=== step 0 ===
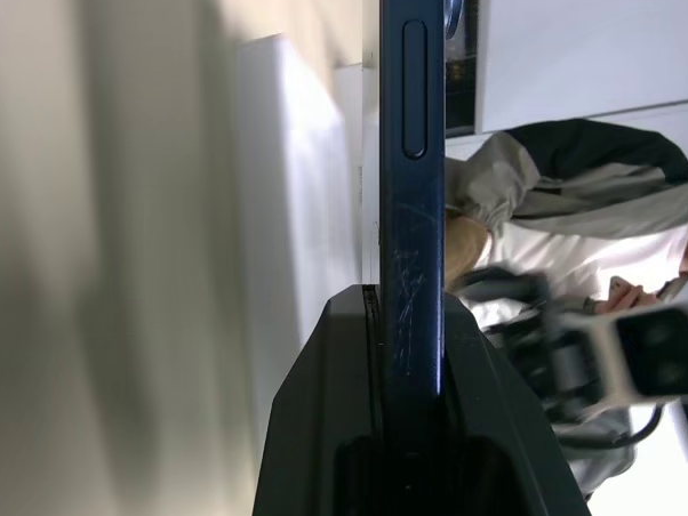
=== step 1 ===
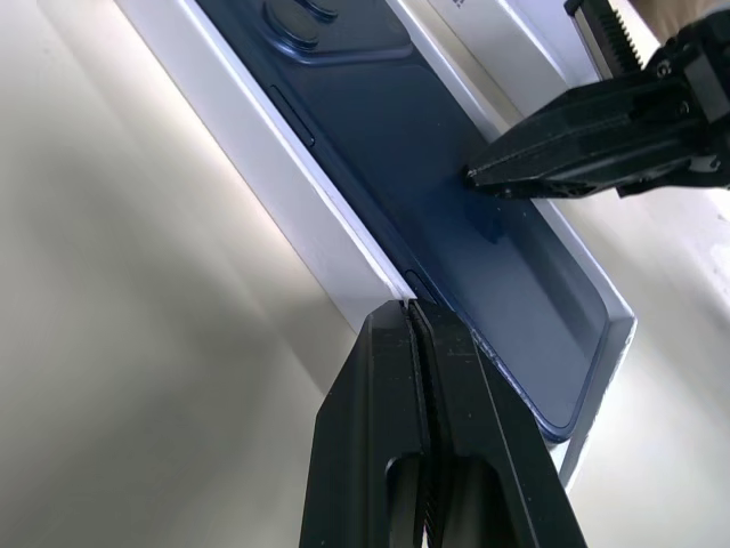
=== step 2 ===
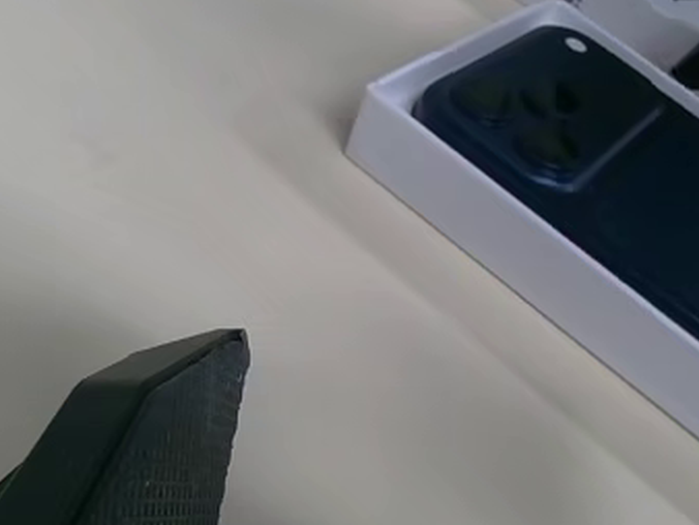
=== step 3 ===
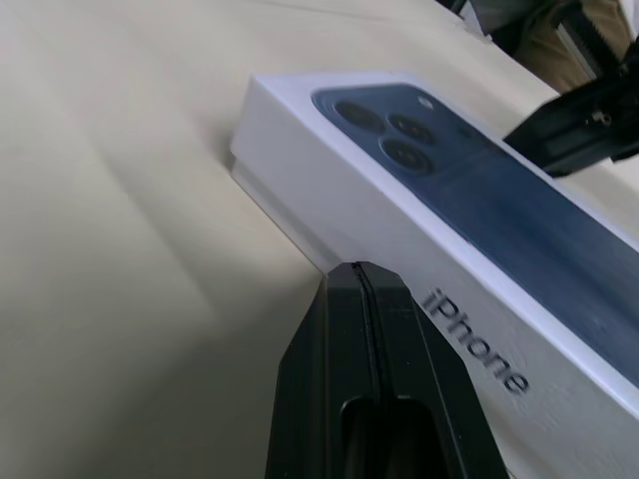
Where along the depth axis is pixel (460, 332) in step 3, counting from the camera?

About 8.9 cm.

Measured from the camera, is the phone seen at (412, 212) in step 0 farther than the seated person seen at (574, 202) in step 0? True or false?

False.

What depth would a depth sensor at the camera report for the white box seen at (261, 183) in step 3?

About 12.5 cm.

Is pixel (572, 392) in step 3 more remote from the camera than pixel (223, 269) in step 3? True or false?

False.

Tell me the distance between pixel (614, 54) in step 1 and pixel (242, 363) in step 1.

About 16.9 cm.

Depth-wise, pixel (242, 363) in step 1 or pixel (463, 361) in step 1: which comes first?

Pixel (463, 361) in step 1.

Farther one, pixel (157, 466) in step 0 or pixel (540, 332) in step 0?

Pixel (540, 332) in step 0.

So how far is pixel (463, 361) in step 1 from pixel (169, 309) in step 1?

About 6.5 cm.

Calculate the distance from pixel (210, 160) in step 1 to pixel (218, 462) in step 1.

About 7.2 cm.

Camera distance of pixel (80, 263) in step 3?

About 9.4 cm.

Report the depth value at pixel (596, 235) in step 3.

About 13.5 cm.

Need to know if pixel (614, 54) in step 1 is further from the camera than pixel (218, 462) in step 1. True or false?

True.

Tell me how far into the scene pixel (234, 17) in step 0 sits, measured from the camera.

About 20.0 cm.

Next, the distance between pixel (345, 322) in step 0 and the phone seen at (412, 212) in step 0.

About 2.4 cm.

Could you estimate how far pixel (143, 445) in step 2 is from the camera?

About 7.3 cm.

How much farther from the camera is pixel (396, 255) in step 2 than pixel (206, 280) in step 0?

3.3 cm.

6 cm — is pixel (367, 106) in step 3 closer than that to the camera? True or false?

False.

